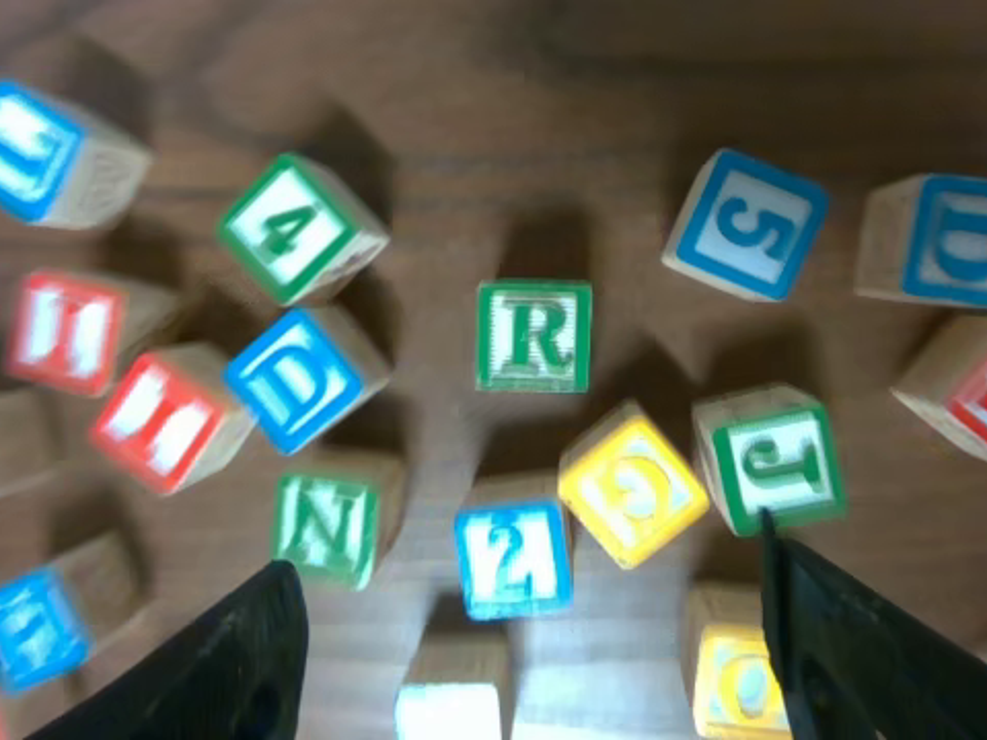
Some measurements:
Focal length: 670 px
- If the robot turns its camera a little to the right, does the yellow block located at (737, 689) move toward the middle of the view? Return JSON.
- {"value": "yes"}
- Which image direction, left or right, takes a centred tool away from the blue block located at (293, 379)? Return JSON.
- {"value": "right"}
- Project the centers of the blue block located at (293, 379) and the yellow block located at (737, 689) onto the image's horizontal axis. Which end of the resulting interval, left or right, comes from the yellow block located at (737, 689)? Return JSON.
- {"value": "right"}
